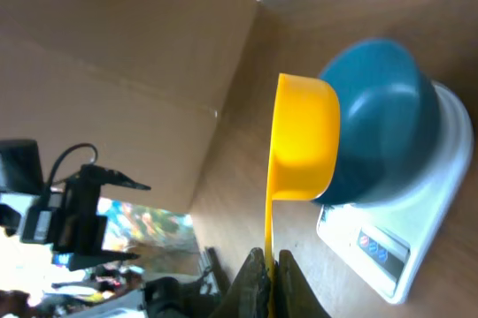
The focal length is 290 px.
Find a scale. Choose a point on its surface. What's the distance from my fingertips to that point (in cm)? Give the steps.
Where the fingertips would meet: pixel (274, 263), depth ~ 9.5 cm
Scale: pixel (379, 233), depth ~ 30.8 cm
Ahead = object depth - fingertip depth = 30.8 - 9.5 = 21.3 cm
Right of the fingertips ~ 11.2 cm
Down from the fingertips ~ 4.6 cm
Distance = sqrt(ahead**2 + right**2 + down**2) = sqrt(21.3**2 + 11.2**2 + 4.6**2) = 24.5 cm
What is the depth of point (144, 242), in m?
2.752
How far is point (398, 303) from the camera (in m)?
0.291
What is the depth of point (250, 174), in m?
0.679
